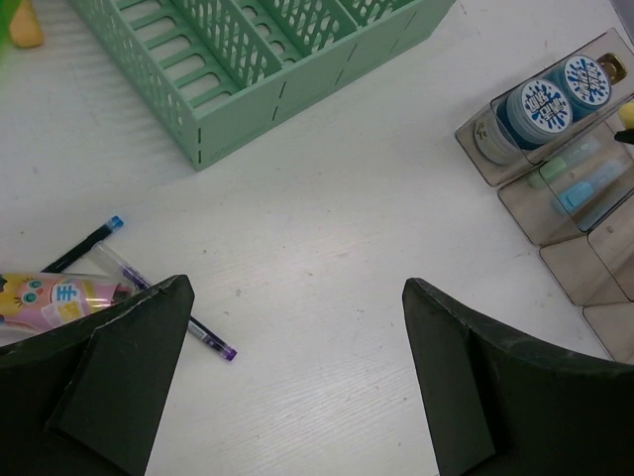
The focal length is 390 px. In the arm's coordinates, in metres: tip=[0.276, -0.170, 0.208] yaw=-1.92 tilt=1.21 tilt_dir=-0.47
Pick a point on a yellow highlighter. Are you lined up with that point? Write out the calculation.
Yellow highlighter: at (25, 30)
Spot straight below the gripper: (238, 327)
Error right in the picture ≈ -0.192 m
Error up in the picture ≈ 0.235 m
Picture right, in the arm's axes = (cos(yaw), sin(yaw)) = (cos(-1.92), sin(-1.92)) = (-0.342, -0.940)
Picture up, in the arm's axes = (-sin(yaw), cos(yaw)) = (0.940, -0.342)
Move = error right × picture right + error up × picture up = -0.192 × (-0.342, -0.940) + 0.235 × (0.940, -0.342) = (0.287, 0.100) m
New position = tip + move = (0.276, -0.170) + (0.287, 0.100) = (0.563, -0.070) m
Length of the move = √(0.287² + 0.100²) = 0.304 m
Lined up (within 0.02 m)? 0.304 ≥ 0.02, so no
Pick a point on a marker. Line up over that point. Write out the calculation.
Marker: at (102, 255)
Spot straight below the gripper: (238, 327)
Error right in the picture ≈ -0.111 m
Error up in the picture ≈ 0.053 m
Picture right, in the arm's axes = (cos(yaw), sin(yaw)) = (cos(-1.92), sin(-1.92)) = (-0.342, -0.940)
Picture up, in the arm's axes = (-sin(yaw), cos(yaw)) = (0.940, -0.342)
Move = error right × picture right + error up × picture up = -0.111 × (-0.342, -0.940) + 0.053 × (0.940, -0.342) = (0.088, 0.086) m
New position = tip + move = (0.276, -0.170) + (0.088, 0.086) = (0.364, -0.084) m
Length of the move = √(0.088² + 0.086²) = 0.123 m
Already lined up (within 0.02 m)? 0.123 ≥ 0.02, so no
